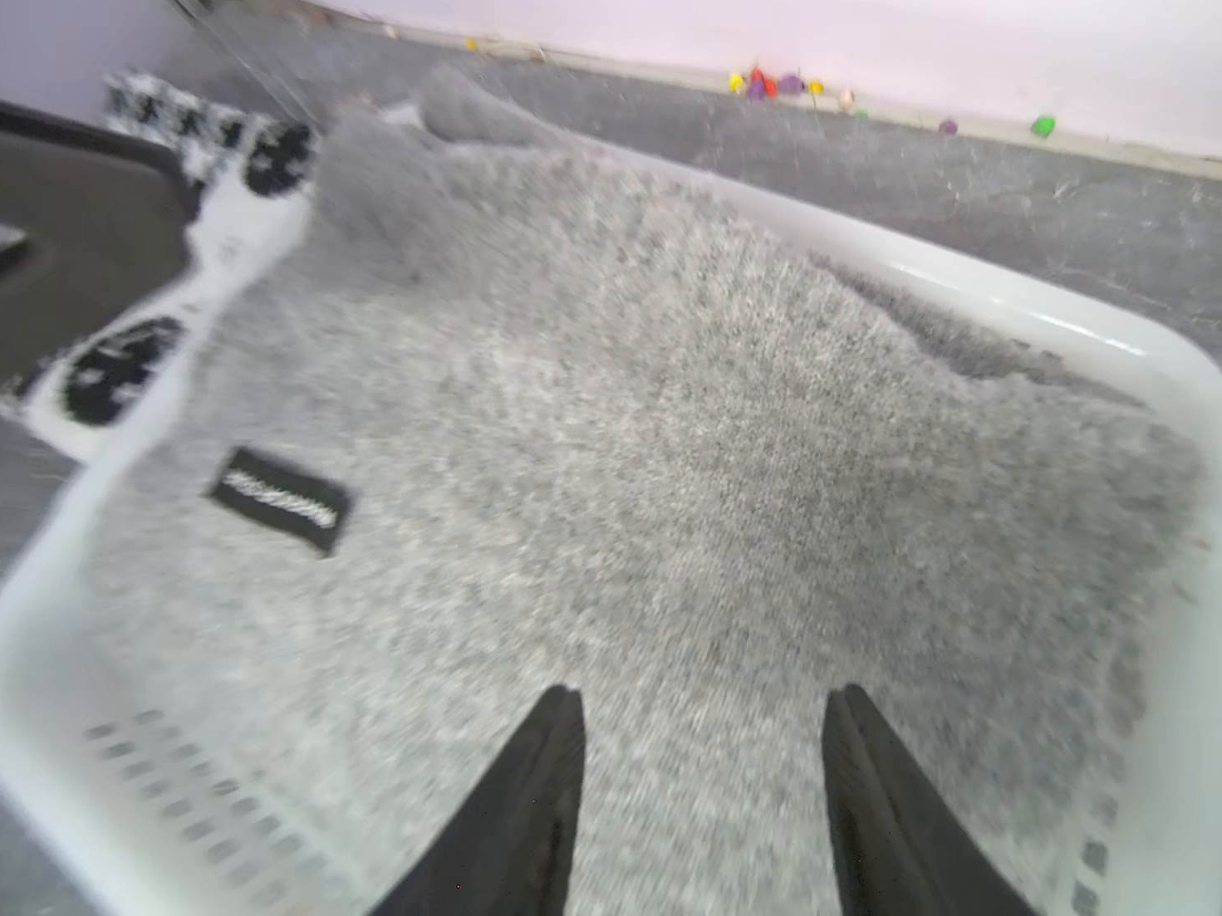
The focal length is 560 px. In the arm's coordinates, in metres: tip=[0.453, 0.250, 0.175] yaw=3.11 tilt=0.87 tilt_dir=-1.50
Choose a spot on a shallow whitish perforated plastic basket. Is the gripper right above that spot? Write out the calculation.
Shallow whitish perforated plastic basket: at (170, 835)
Going straight down, the gripper lands at: (738, 710)
Error right in the image ≈ -0.170 m
Error up in the image ≈ -0.033 m
Image right, in the arm's axes = (cos(yaw), sin(yaw)) = (cos(3.11), sin(3.11)) = (-1.000, 0.032)
Image up, in the arm's axes = (-sin(yaw), cos(yaw)) = (-0.032, -1.000)
Move = error right * image right + error up * image up = -0.170 * (-1.000, 0.032) + (-0.033) * (-0.032, -1.000) = (0.171, 0.028) m
New position = tip + move = (0.453, 0.250) + (0.171, 0.028) = (0.624, 0.278) m
Distance to move = sqrt(0.171^2 + 0.028^2) = 0.173 m
Lined up (within 0.02 m)? 0.173 >= 0.02, so no
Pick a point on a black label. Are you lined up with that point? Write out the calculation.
Black label: at (292, 502)
Going straight down, the gripper lands at: (738, 710)
Error right in the image ≈ -0.142 m
Error up in the image ≈ 0.055 m
Image right, in the arm's axes = (cos(yaw), sin(yaw)) = (cos(3.11), sin(3.11)) = (-1.000, 0.032)
Image up, in the arm's axes = (-sin(yaw), cos(yaw)) = (-0.032, -1.000)
Move = error right * image right + error up * image up = -0.142 * (-1.000, 0.032) + 0.055 * (-0.032, -1.000) = (0.140, -0.060) m
New position = tip + move = (0.453, 0.250) + (0.140, -0.060) = (0.593, 0.190) m
Distance to move = sqrt(0.140^2 + (-0.060)^2) = 0.152 m
Lined up (within 0.02 m)? 0.152 >= 0.02, so no
